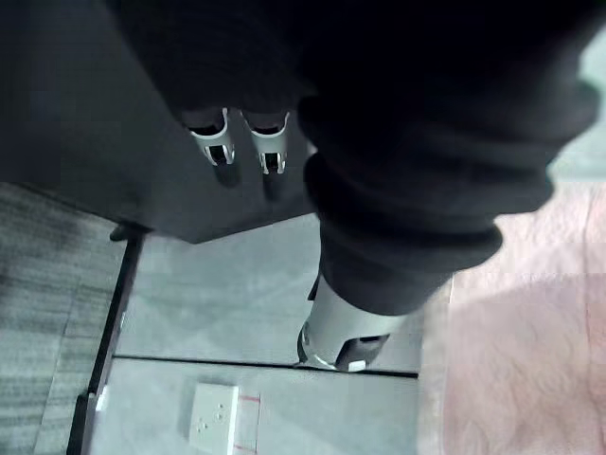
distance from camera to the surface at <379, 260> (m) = 0.067
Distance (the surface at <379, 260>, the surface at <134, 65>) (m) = 0.251
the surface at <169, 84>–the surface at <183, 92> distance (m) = 0.003
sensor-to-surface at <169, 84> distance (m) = 0.066
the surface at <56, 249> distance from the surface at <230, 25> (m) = 0.743
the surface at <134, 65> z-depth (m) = 0.217
